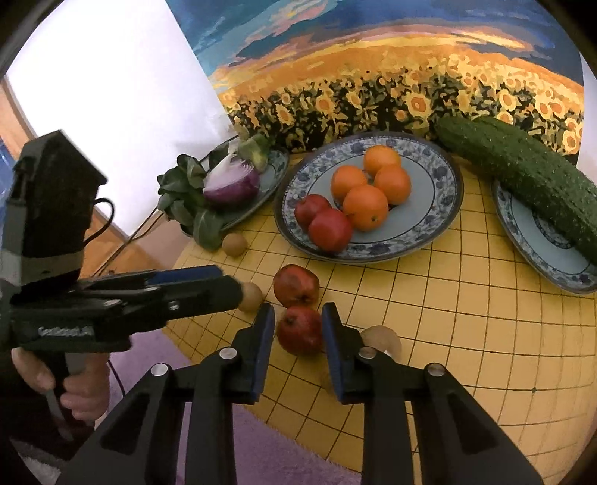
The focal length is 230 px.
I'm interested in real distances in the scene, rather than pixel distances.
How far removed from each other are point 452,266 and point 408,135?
0.507ft

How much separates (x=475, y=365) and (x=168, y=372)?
0.156m

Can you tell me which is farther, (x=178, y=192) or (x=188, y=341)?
(x=178, y=192)

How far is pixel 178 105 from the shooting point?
31.6 cm

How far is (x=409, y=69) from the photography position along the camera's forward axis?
0.156 metres

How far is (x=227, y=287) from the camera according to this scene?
0.390ft

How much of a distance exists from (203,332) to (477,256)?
0.235 m

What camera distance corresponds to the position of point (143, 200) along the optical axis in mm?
415

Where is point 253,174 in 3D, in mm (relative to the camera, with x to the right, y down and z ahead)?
(-48, -80, 231)

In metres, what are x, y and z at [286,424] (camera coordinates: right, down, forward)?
(-0.009, 0.114, 0.118)

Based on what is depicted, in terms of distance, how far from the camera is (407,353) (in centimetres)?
11.8

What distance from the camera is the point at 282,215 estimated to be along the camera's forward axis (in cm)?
21.2

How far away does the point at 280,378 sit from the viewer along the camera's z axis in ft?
0.458

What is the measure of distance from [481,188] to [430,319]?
0.445 feet

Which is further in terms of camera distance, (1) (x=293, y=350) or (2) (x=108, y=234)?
(2) (x=108, y=234)

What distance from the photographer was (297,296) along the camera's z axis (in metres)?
0.147
